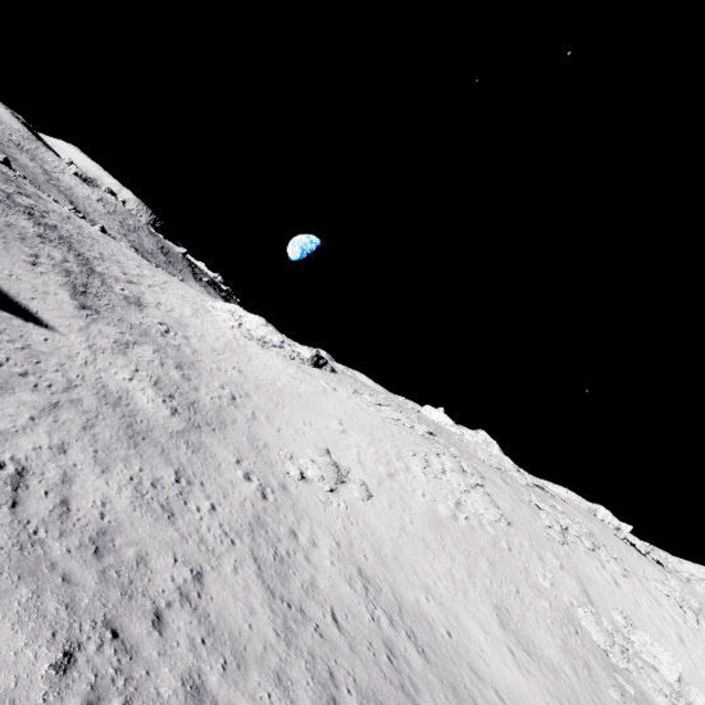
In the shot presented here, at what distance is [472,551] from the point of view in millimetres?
23330

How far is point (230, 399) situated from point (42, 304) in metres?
10.2

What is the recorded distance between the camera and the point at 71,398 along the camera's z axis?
591 inches

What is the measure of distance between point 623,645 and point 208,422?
84.0 ft

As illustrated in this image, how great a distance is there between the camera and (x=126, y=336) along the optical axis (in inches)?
918

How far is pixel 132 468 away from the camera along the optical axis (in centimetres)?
1363

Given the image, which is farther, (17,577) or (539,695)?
(539,695)

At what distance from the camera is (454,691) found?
44.0 ft

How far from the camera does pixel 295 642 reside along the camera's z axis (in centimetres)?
1109

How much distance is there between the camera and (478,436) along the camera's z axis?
49.2 meters

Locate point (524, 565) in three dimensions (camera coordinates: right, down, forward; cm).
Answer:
(1035, 1272, 2482)

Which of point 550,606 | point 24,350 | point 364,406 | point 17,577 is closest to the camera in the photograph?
point 17,577

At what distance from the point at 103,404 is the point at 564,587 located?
2706 centimetres

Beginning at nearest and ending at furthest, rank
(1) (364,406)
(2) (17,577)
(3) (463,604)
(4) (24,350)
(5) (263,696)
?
(2) (17,577), (5) (263,696), (4) (24,350), (3) (463,604), (1) (364,406)

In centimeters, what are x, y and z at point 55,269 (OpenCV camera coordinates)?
(-1731, -486, 2444)

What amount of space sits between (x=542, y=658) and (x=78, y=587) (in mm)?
19296

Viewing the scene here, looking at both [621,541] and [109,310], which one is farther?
[621,541]

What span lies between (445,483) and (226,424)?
16.3 meters

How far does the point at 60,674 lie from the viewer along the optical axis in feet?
22.9

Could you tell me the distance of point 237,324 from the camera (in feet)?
135

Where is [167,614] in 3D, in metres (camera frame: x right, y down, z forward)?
(-4.01, 5.70, 9.42)

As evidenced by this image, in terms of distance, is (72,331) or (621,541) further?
(621,541)

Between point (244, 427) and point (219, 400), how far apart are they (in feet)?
8.23
